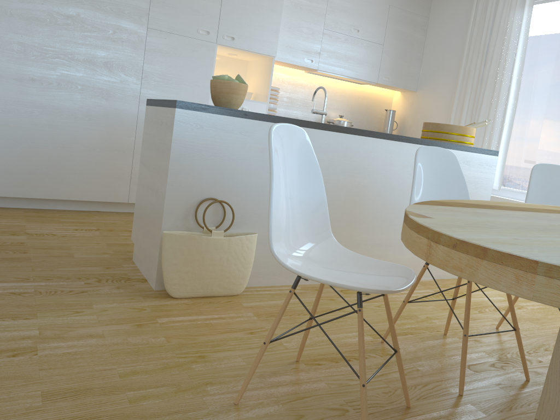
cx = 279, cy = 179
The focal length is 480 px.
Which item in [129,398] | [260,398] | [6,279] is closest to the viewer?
[129,398]

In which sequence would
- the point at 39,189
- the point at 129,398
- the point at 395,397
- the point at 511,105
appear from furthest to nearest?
the point at 511,105
the point at 39,189
the point at 395,397
the point at 129,398

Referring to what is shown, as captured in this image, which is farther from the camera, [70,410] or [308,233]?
[308,233]

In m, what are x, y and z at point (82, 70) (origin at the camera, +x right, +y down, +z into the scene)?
(-1.53, -0.84, 3.75)

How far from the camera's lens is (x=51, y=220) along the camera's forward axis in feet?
11.6

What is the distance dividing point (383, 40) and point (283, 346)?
417 centimetres

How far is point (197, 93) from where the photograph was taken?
4.21 m

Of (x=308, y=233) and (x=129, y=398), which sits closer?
(x=129, y=398)

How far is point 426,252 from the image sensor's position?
0.94 metres

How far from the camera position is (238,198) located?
8.40 feet

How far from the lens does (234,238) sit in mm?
2430

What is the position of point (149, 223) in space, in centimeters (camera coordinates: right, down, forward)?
(-70, 24, 260)

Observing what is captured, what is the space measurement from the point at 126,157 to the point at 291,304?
86.1 inches

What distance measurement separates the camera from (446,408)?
1.69m

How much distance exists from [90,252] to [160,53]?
186cm

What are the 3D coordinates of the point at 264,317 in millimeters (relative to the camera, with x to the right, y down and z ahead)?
(-71, 647, 2270)

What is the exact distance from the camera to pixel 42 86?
3.64 m

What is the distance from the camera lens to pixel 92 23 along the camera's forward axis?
12.2ft

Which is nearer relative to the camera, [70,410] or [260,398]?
[70,410]

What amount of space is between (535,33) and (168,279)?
411 cm

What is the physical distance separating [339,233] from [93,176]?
214 cm

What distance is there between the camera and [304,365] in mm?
1852

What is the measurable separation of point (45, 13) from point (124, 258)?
2.00 meters
